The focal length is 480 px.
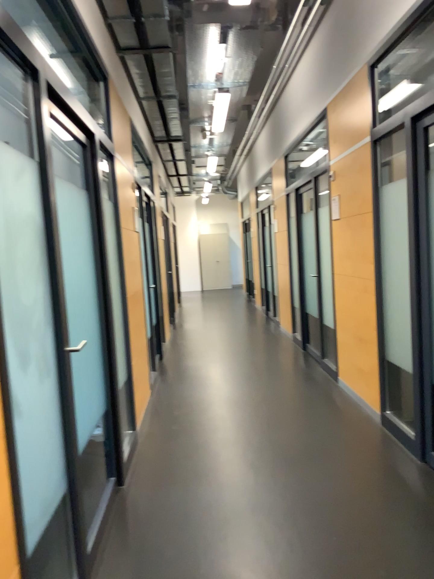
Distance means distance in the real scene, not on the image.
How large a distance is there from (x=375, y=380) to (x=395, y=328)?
2.15 feet

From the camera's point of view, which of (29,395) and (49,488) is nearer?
(29,395)

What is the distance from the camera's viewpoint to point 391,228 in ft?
10.3

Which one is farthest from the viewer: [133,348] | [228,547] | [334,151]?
[334,151]

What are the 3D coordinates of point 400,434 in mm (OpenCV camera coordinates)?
(1248, 1002, 3287)

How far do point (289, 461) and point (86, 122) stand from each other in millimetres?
2338

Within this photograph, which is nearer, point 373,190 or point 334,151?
point 373,190

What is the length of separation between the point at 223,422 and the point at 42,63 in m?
2.81

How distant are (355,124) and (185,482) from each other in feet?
8.99

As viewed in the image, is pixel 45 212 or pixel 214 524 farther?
pixel 214 524

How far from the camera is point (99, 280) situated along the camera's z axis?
8.69 feet

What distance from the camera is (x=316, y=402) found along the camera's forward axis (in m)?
4.10

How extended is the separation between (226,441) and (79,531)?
5.30 ft

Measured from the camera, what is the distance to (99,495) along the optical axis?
263cm

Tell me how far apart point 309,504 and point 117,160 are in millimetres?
2574

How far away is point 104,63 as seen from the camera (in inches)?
137

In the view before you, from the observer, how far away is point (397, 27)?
9.23ft

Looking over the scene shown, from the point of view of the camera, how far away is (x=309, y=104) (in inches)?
189

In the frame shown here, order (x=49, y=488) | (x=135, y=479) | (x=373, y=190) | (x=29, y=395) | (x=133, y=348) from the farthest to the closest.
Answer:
(x=133, y=348)
(x=373, y=190)
(x=135, y=479)
(x=49, y=488)
(x=29, y=395)

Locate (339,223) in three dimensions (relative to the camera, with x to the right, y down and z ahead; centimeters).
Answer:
(100, -52, 395)

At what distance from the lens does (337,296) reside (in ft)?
13.7

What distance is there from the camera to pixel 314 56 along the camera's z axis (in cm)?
451

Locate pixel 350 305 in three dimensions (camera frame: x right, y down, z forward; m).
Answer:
(1.10, 0.15, 3.97)
